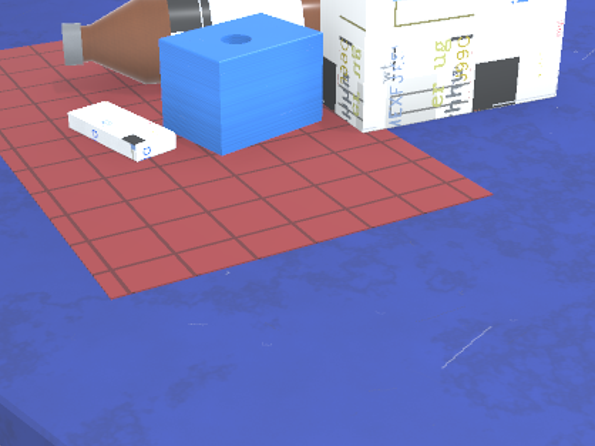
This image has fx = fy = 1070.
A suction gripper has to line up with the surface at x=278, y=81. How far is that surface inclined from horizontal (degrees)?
90°
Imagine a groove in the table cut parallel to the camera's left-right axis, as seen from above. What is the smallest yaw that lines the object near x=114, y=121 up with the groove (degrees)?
46°
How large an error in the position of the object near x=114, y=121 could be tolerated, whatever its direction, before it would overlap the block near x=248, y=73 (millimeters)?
15 mm
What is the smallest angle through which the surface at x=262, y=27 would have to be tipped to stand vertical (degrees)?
90°
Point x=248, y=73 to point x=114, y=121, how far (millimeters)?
96 mm
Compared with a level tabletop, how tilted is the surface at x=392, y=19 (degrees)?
90°
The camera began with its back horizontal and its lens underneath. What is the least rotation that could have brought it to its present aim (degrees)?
62°
